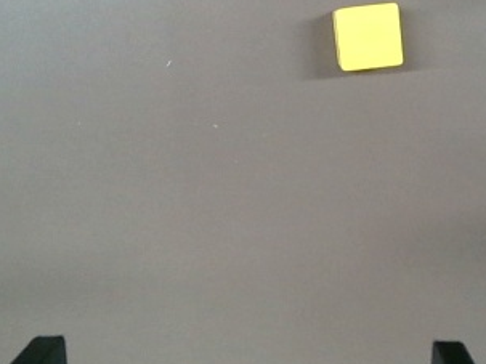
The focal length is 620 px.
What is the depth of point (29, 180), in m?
0.571
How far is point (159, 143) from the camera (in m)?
0.563
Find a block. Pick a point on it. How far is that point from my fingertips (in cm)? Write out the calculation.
Where the fingertips would meet: pixel (255, 356), depth ≈ 16.4 cm
Block: pixel (368, 37), depth ≈ 49.0 cm
Ahead = object depth - fingertip depth = 49.0 - 16.4 = 32.6 cm
Right of the fingertips ≈ 6.8 cm
Down from the fingertips ≈ -13.3 cm
Distance = √(ahead² + right² + down²) = √(32.6² + 6.8² + (-13.3)²) = 35.9 cm
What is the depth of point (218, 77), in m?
0.552
